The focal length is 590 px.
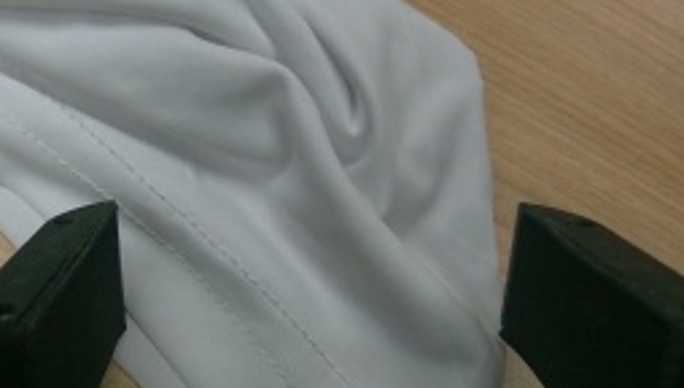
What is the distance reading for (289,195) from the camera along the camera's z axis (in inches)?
3.82

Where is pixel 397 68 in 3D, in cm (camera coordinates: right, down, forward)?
(1.0, -2.3, 11.3)

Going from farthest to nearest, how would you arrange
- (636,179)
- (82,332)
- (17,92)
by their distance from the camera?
(636,179) > (17,92) > (82,332)

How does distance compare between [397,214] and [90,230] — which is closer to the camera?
[90,230]

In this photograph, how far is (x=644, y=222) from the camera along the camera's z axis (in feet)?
0.441

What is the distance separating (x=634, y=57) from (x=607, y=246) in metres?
0.085

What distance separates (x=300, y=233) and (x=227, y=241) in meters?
0.012

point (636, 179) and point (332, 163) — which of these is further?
point (636, 179)

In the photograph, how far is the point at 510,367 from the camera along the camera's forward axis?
10.0 centimetres

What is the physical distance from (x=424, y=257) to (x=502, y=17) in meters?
0.072

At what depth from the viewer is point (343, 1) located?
116 mm

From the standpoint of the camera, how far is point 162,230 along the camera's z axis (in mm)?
91

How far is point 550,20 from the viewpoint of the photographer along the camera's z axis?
148 millimetres

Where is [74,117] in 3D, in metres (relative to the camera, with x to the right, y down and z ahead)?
(-0.044, -0.013, 0.092)

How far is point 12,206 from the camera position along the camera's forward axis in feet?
0.288

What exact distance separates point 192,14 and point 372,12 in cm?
3.7

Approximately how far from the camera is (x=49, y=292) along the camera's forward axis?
63mm

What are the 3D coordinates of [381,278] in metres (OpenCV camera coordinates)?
(0.006, 0.014, 0.095)

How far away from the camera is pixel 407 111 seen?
0.110 meters

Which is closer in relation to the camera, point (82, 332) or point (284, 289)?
point (82, 332)

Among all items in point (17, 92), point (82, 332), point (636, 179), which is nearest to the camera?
point (82, 332)

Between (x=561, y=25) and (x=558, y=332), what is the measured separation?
0.090 m
